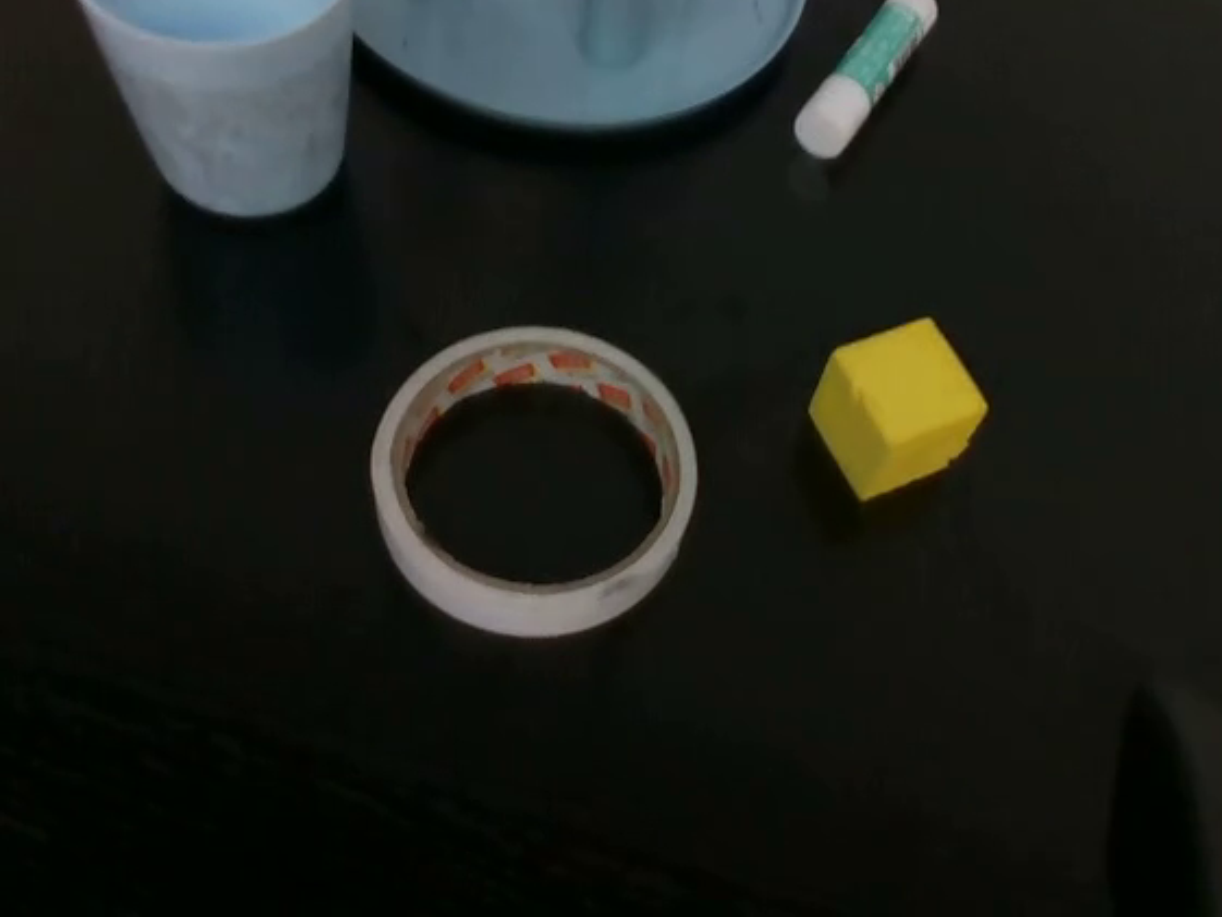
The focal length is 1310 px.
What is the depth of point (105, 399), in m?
0.416
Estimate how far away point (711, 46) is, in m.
0.547
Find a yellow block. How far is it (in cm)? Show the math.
Location: (898, 406)
Endpoints: (829, 445), (961, 366)
Apparent size = √((961 − 829)² + (445 − 366)²) = 154 px
True size ≈ 5.1 cm
Depth = focal length × true size / apparent size = 1310 × 5.1 / 154 = 43.4 cm
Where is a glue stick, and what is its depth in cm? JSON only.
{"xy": [831, 120], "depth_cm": 52.1}
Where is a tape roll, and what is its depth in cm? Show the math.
Location: (510, 356)
Endpoints: (373, 482), (695, 482)
Apparent size = 695 − 373 = 322 px
True size ≈ 9.8 cm
Depth = focal length × true size / apparent size = 1310 × 9.8 / 322 = 39.9 cm
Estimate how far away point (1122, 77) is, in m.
0.584
